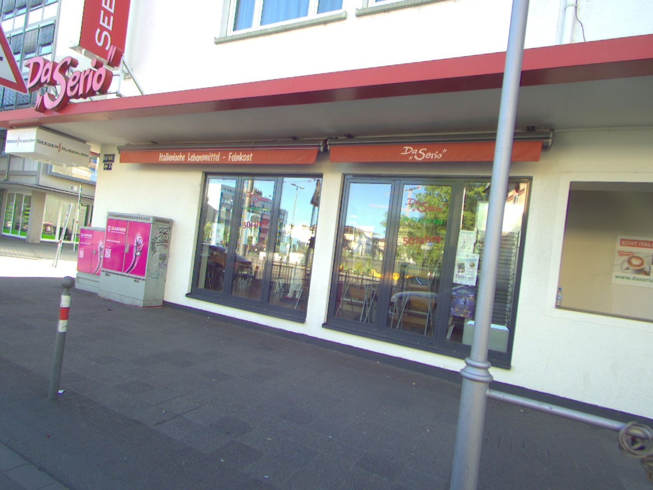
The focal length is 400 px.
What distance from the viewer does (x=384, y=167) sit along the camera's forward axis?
6.17 meters

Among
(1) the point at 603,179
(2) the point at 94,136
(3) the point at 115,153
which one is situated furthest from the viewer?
(3) the point at 115,153

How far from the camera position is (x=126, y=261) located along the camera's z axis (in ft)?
25.7

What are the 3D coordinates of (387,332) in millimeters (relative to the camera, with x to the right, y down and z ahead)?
(889, 1252, 5968)

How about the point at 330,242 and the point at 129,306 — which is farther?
the point at 129,306

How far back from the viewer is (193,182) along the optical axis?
791cm

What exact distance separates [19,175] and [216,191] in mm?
23896

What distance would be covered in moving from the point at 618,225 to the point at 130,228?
8.57 metres

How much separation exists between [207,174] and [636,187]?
668 cm

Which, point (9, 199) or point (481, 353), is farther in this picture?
point (9, 199)

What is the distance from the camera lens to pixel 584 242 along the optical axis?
677cm

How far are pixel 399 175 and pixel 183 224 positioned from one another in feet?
14.4

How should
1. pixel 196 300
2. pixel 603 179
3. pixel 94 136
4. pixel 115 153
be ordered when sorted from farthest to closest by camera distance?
pixel 115 153, pixel 94 136, pixel 196 300, pixel 603 179

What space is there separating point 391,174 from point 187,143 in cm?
433

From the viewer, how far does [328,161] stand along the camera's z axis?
6.61 metres

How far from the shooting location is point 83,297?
7.93 metres

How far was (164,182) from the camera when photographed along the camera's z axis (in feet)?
27.1

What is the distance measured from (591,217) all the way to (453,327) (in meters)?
2.92

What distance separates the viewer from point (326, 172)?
6.61 meters

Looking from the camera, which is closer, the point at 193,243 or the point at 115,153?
the point at 193,243

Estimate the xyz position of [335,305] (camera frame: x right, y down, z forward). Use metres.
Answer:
(0.13, 0.92, 6.38)

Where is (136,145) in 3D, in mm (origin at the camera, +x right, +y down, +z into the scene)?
(-4223, -2129, 8745)

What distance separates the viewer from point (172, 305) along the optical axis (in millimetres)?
7866
